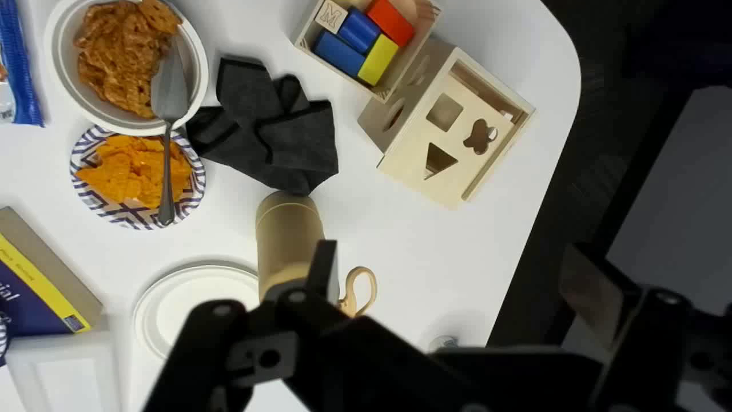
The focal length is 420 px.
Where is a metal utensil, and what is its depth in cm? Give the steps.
Pixel: (168, 87)
Opposite edges: (169, 50), (169, 224)
Size in pixels = 224 - 50 = 174 px
True size ~ 19.5 cm
Distance = focal length * true size / size in pixels = 420 * 19.5 / 174 = 47.1 cm
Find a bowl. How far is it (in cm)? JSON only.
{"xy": [105, 115], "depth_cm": 46.7}
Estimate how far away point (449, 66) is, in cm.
45.6
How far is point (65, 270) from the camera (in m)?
0.576
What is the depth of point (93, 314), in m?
0.596
